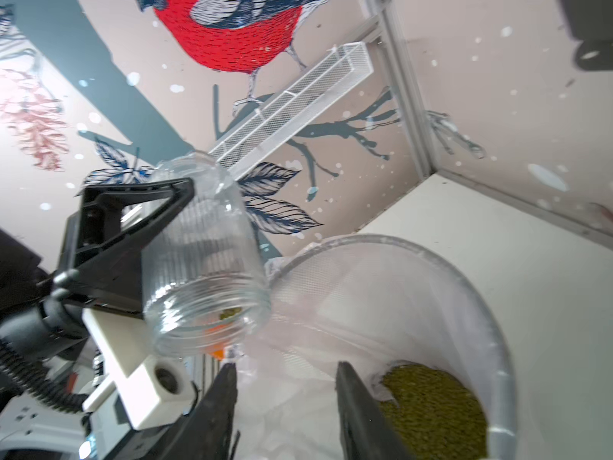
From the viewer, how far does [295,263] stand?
0.303 m

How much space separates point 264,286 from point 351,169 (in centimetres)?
57.2

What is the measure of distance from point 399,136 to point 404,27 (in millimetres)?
225

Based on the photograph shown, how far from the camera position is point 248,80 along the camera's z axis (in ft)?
1.718

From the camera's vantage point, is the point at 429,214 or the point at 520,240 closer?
the point at 520,240

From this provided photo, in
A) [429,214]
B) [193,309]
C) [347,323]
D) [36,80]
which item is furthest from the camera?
[429,214]

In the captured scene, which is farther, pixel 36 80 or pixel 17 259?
pixel 36 80

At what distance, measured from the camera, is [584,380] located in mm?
340

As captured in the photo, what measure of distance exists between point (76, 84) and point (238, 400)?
568 mm

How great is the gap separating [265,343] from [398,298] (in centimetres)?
15.9

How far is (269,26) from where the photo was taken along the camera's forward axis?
19.52 inches

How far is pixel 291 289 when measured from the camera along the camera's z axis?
0.299 meters

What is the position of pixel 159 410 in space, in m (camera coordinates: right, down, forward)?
(-0.081, 0.092, 0.135)

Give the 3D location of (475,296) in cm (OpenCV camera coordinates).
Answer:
(11.6, 4.3, 19.3)

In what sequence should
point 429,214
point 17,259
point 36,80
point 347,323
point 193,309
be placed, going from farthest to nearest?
point 429,214
point 36,80
point 347,323
point 17,259
point 193,309

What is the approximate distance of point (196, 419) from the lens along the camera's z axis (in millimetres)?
66

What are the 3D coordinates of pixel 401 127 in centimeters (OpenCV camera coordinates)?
(23.7, -24.4, 68.3)

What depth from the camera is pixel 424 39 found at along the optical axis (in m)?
0.514

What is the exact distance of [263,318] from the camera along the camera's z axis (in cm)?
17.4

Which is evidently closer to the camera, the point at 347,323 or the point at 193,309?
the point at 193,309

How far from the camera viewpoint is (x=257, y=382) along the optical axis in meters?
0.246

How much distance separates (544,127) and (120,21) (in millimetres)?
716

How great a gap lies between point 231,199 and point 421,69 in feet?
1.862
